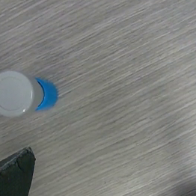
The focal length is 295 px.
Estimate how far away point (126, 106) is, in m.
0.260
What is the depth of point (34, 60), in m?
0.264
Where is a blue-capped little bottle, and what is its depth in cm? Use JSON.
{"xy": [21, 93], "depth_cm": 20.0}
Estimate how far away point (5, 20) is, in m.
0.264
